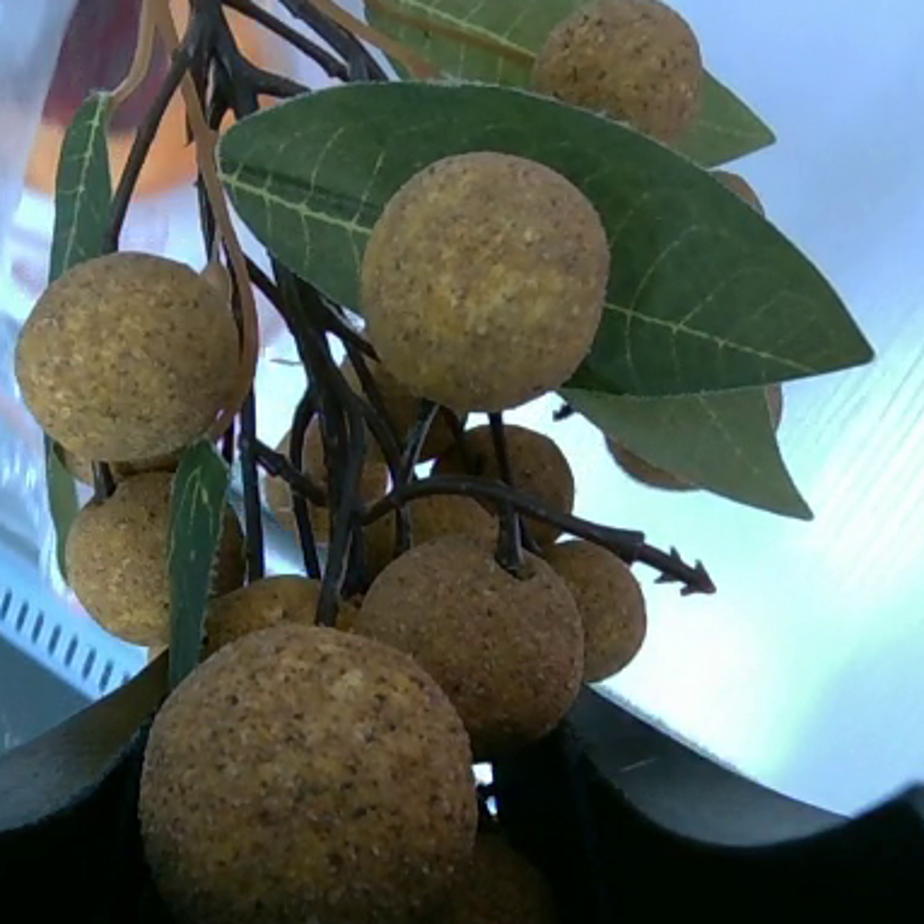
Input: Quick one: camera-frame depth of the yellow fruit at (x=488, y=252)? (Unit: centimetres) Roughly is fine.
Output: 9
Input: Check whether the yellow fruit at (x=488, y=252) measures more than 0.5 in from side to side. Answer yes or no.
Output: yes
